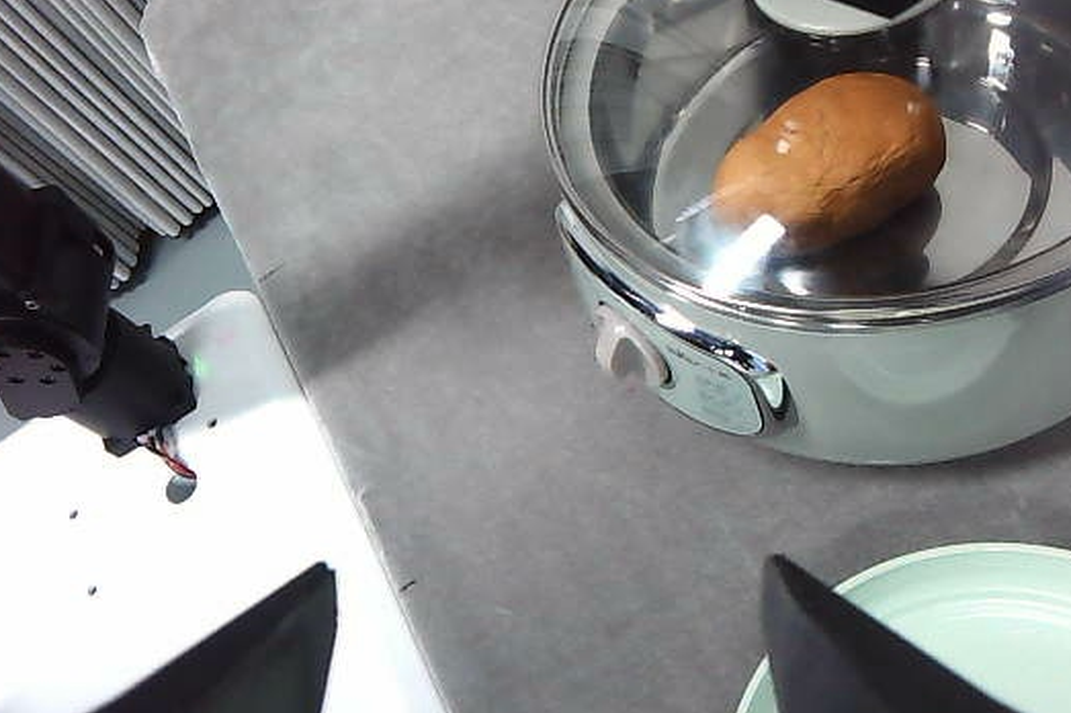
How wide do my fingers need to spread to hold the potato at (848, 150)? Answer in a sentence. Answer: I'd say 3.2 inches.
